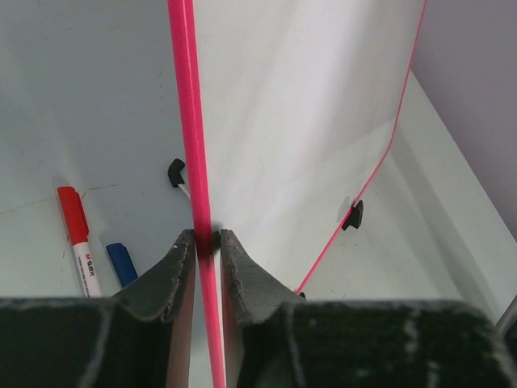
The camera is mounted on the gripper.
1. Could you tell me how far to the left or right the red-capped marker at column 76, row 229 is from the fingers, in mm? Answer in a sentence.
With respect to the gripper tips, the lateral displacement of the red-capped marker at column 76, row 229 is 91mm left.
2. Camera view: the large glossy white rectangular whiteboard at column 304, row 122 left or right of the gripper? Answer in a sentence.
From the hand's current position, the large glossy white rectangular whiteboard at column 304, row 122 is to the right.
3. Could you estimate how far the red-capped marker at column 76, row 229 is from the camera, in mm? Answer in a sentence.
The distance from the camera to the red-capped marker at column 76, row 229 is 237mm.
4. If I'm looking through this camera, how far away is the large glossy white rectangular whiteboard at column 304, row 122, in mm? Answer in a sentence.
The depth of the large glossy white rectangular whiteboard at column 304, row 122 is 197mm.
